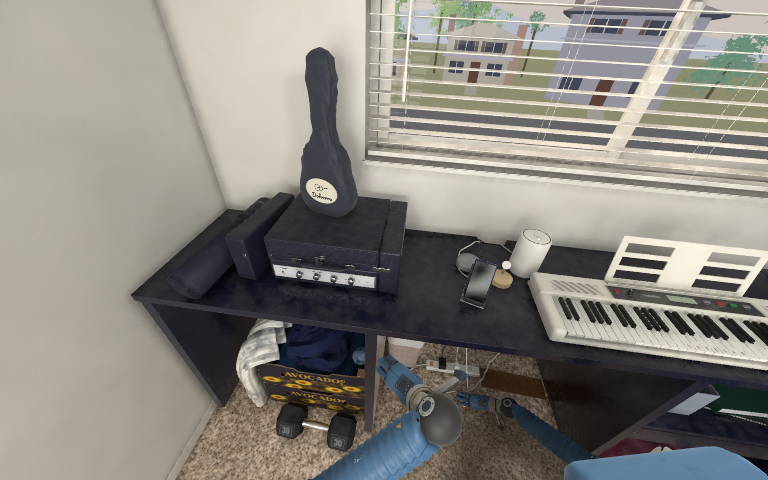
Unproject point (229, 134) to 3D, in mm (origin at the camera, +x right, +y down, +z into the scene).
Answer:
(-627, -428, 1129)

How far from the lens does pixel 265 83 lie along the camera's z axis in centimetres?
99.6

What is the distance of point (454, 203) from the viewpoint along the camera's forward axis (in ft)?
3.879

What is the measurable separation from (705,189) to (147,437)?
2.281 meters

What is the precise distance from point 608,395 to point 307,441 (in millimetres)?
1338

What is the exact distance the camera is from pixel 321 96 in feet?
2.564

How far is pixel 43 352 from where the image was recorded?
2.320 feet

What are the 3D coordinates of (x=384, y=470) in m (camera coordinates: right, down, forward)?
(0.001, 0.427, 0.516)

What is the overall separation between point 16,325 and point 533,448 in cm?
192.0

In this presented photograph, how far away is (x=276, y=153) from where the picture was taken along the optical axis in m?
1.152

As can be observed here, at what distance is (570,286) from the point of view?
3.100ft

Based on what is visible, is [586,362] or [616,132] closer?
[586,362]

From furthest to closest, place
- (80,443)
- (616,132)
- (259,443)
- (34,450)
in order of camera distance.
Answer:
(259,443) > (616,132) > (80,443) > (34,450)

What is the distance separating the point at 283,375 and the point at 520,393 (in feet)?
4.230

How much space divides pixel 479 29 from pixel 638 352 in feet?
120.469

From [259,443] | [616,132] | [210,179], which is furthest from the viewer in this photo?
[259,443]

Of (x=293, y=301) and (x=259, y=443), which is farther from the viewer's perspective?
(x=259, y=443)

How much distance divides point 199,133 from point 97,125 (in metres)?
0.382

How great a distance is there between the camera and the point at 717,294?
940 mm

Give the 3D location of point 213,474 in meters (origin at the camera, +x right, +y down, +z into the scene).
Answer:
(-0.751, 1.033, 1.225)

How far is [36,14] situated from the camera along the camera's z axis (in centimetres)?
62.4

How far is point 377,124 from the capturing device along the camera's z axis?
1.121 meters

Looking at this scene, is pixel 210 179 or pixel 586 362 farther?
pixel 210 179
